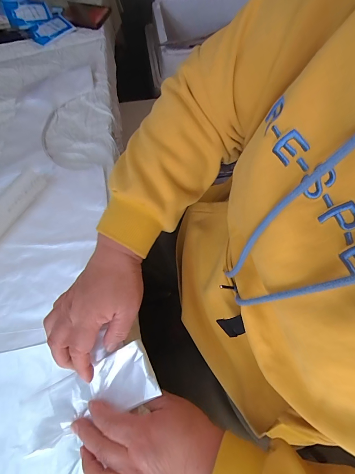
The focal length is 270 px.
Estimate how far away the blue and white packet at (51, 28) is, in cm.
59.0
